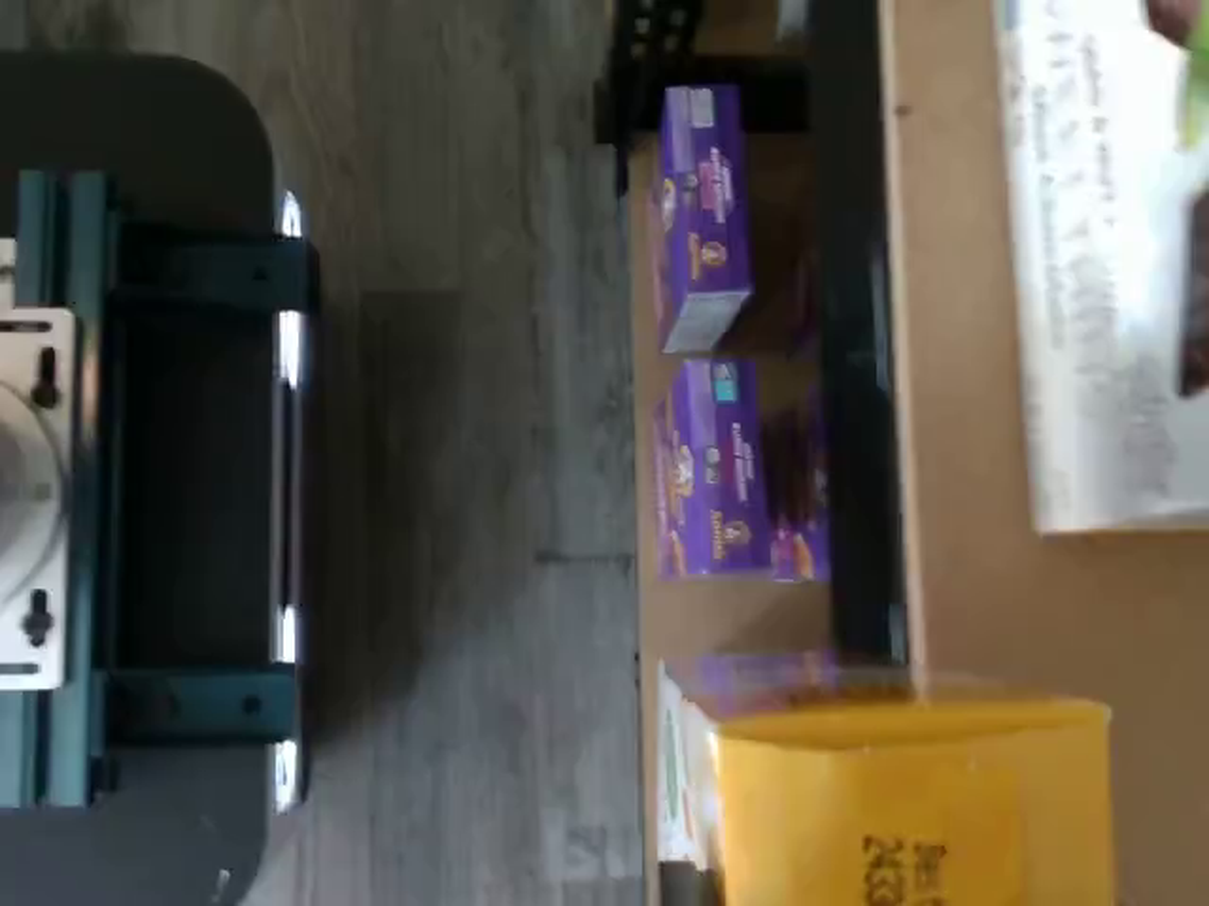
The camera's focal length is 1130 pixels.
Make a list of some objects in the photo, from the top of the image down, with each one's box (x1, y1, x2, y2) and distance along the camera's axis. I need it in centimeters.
1. white box: [999, 0, 1209, 532]; 23.3 cm
2. purple box: [654, 85, 752, 353]; 74.8 cm
3. purple box: [654, 361, 771, 578]; 72.3 cm
4. purple box: [763, 396, 831, 581]; 82.7 cm

